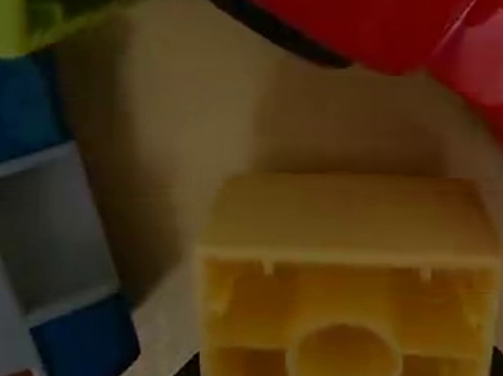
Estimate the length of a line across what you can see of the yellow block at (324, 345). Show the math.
Real size ≈ 3.2 cm
Endpoints: (200, 345), (492, 345)
Apparent size = 492 − 200 = 292 px
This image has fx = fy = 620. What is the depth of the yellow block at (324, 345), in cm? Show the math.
Depth = focal length × real size / apparent size = 620 × 3.2 / 292 = 6.8 cm
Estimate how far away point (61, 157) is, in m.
0.072
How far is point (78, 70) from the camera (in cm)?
8.1
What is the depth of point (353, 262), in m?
0.065
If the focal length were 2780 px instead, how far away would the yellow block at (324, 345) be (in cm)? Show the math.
Depth = focal length × real size / apparent size = 2780 × 3.2 / 292 = 30.5 cm
